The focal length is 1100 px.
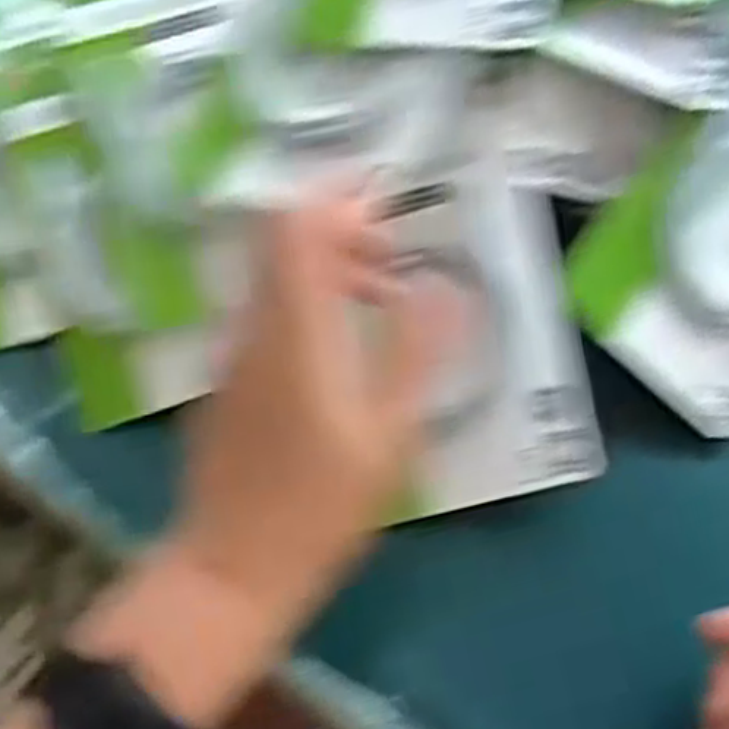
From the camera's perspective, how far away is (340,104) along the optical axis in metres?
0.459

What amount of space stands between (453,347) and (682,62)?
0.145 meters

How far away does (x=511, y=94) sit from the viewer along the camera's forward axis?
479mm

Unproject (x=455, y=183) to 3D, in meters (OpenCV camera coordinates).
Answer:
(0.039, -0.074, 0.473)

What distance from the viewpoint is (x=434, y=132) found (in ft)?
1.508

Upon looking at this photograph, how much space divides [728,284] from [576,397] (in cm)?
8.1

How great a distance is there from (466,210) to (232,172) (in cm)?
9.7

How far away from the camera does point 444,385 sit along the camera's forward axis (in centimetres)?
45.1

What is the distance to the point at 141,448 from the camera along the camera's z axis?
1.523 feet

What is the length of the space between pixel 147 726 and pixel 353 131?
0.802ft

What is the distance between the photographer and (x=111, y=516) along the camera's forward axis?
0.451 metres

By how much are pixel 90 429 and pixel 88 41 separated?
17.4 centimetres

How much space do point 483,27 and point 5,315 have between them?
0.237 m

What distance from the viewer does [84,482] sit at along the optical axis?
1.515ft

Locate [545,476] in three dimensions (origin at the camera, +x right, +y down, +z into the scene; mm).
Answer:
(72, 45, 434)

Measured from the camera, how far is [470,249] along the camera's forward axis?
464 millimetres

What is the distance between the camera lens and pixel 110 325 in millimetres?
483

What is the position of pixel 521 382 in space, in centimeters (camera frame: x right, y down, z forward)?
(6.4, 0.8, 44.5)
